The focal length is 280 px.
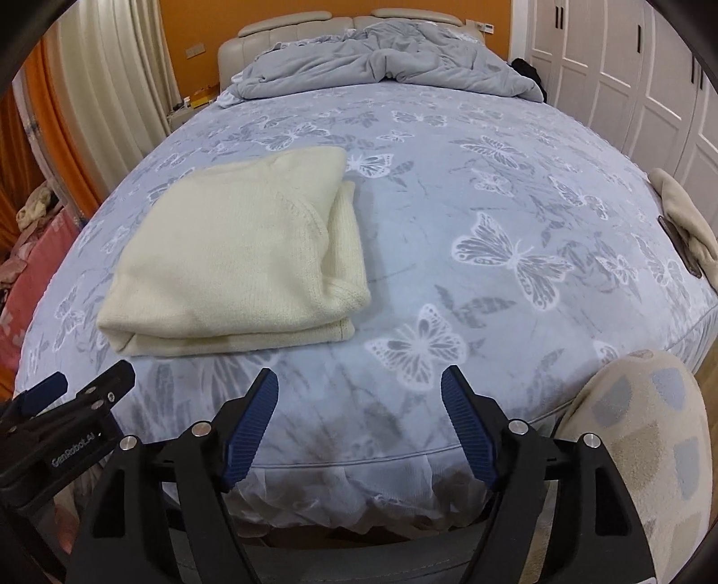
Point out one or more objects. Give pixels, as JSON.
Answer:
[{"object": "headboard", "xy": [340, 19]}]

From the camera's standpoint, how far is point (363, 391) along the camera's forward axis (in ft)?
0.617

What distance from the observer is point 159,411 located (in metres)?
0.178

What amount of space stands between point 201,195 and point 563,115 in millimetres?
1388

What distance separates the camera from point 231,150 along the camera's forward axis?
1.574 ft

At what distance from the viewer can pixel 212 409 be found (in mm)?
181

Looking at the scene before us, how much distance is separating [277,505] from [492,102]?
1.165 metres

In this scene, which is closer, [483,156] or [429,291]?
[429,291]

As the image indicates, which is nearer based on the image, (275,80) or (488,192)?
(488,192)

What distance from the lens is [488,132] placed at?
480 mm

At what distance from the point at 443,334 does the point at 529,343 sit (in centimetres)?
7.5

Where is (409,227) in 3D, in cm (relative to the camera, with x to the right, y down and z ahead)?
(5.2, -7.9, 28.4)

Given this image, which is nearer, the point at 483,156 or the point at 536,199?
the point at 536,199

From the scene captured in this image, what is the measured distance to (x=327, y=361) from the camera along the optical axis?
20.1 cm

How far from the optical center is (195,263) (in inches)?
7.13

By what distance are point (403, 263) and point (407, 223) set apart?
2.41 inches

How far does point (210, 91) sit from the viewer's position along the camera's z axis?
4.312 feet

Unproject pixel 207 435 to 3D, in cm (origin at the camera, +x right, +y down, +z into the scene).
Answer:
(-4.6, 4.0, 6.7)
